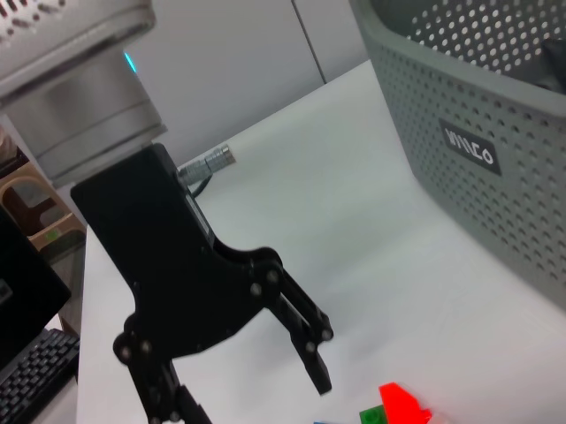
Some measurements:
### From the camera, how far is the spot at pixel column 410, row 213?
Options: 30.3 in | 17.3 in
17.3 in

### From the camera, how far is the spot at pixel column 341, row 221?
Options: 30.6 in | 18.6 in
18.6 in

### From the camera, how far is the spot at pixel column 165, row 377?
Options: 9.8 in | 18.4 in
9.8 in

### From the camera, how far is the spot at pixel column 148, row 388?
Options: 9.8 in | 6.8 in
9.8 in

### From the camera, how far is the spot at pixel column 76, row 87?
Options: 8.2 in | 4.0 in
8.2 in

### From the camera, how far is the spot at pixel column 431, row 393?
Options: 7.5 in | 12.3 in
12.3 in

